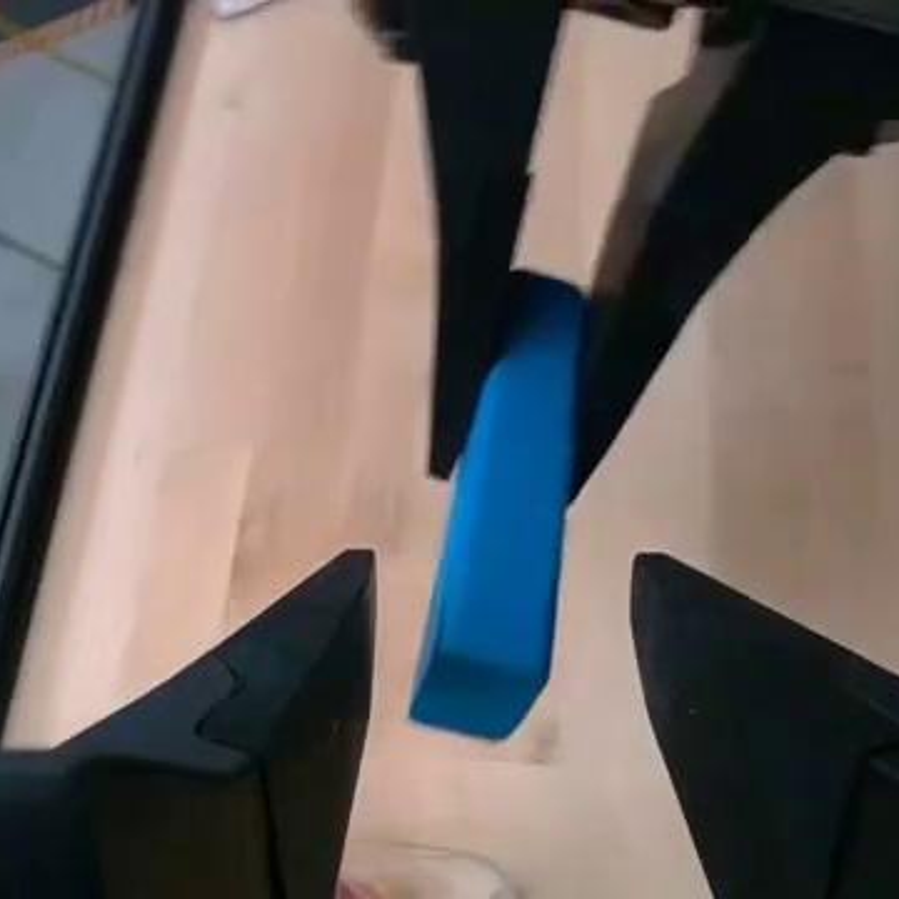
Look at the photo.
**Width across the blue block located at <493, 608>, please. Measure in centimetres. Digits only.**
1.4

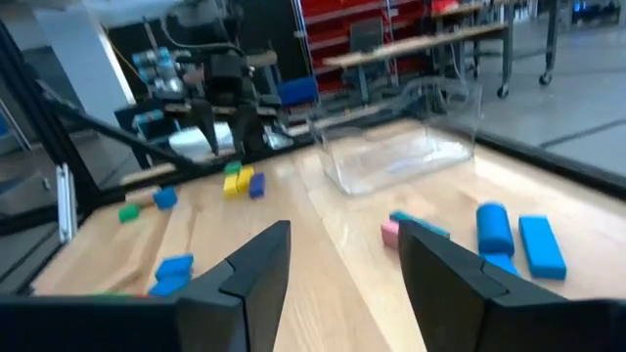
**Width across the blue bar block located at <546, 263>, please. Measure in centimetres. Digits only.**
3.0

